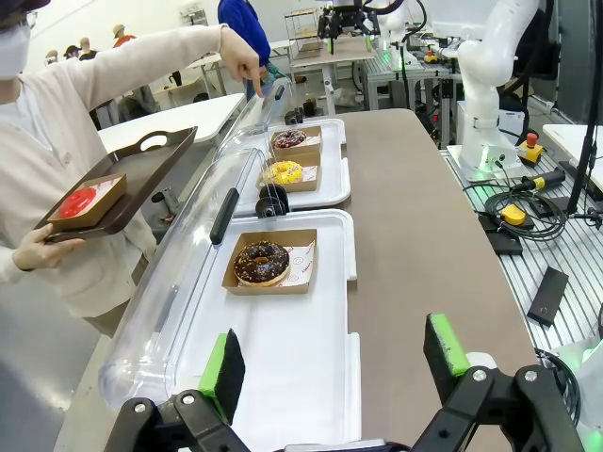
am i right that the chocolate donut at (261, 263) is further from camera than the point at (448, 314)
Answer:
yep
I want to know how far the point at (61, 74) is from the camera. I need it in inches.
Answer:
20 in
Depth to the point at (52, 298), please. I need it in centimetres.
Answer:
194 cm
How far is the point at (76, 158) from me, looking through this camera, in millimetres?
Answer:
567 mm
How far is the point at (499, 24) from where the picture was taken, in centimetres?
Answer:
66 cm
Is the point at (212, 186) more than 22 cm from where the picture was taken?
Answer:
yep
